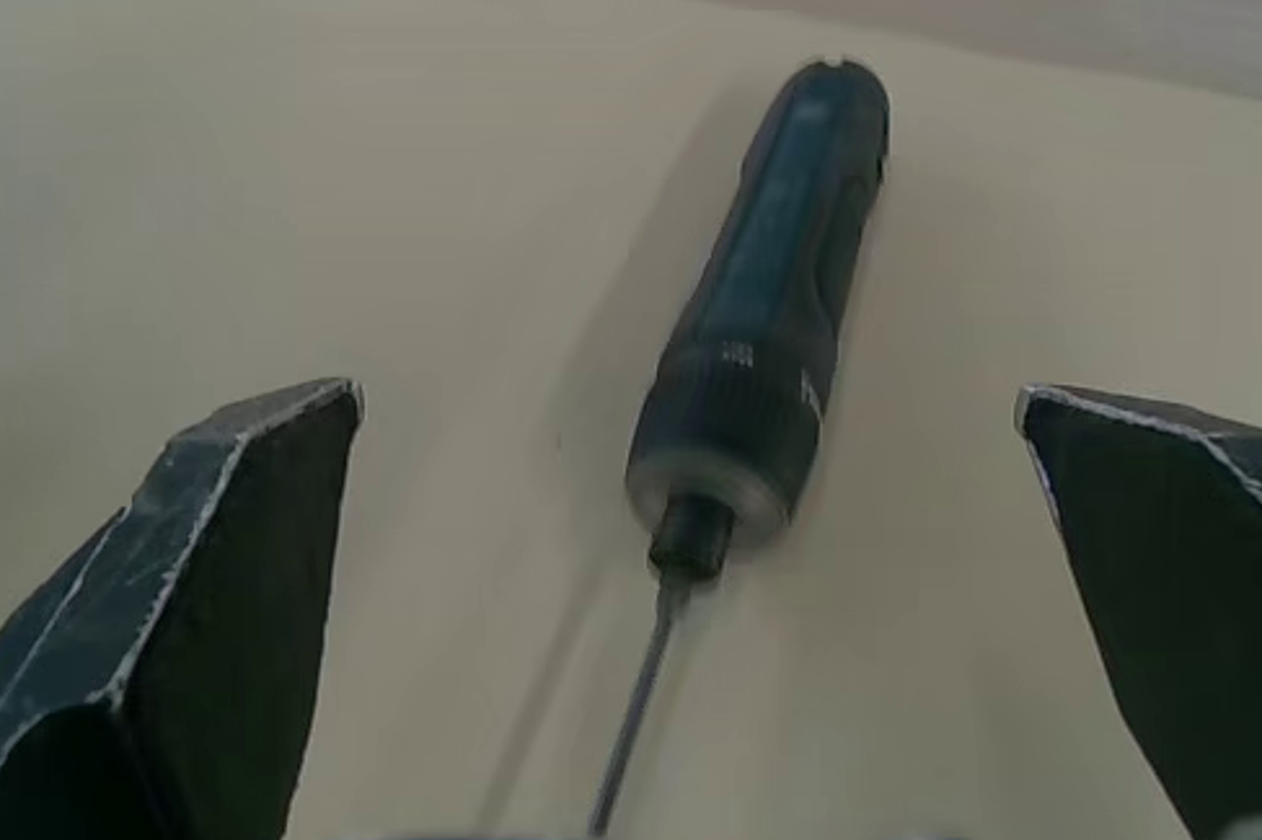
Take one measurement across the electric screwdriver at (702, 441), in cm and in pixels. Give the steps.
Actual size ≈ 3.5 cm
Endpoints: (637, 420), (809, 477)
Size in the image = sqrt((809 - 637)^2 + (477 - 420)^2) = 181 px
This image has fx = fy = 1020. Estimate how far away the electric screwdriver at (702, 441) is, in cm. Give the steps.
Depth = focal length * actual size / size in the image = 1020 * 3.5 / 181 = 19.7 cm
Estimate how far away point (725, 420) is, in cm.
18.6
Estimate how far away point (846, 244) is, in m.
0.24
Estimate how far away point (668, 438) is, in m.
0.18
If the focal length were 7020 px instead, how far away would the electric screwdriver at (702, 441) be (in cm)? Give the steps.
Depth = focal length * actual size / size in the image = 7020 * 3.5 / 181 = 135.7 cm
